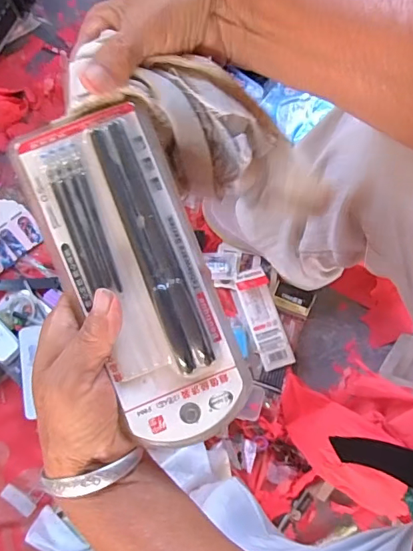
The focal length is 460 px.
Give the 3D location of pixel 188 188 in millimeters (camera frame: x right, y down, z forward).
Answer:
(-13, -60, 317)

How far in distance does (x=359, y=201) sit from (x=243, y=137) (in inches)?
6.67

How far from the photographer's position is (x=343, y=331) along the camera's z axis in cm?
75.6

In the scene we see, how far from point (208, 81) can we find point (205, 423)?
206 millimetres

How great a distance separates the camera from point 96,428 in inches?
9.16

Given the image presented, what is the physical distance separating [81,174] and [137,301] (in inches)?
2.96

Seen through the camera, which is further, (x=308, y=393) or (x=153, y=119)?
(x=308, y=393)

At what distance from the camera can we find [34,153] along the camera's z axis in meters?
0.250

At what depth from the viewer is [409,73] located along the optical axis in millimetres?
279

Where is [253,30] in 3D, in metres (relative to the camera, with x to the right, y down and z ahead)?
(0.028, -0.149, 0.285)

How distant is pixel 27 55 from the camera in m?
0.840

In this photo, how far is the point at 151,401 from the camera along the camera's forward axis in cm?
25.4

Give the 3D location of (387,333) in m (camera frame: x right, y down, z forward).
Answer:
(0.293, 0.096, 0.751)

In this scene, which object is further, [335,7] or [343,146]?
[343,146]

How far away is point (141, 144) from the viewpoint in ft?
0.837

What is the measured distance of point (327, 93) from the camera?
30.7 centimetres

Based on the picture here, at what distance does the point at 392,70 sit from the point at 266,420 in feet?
1.797

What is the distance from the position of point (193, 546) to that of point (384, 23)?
314mm

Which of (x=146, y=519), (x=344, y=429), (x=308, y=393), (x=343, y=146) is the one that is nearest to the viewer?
(x=146, y=519)

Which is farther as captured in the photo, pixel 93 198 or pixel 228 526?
pixel 228 526

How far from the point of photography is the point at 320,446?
2.068 ft

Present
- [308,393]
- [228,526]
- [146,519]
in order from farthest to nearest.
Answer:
[308,393]
[228,526]
[146,519]

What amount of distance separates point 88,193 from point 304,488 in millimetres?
594
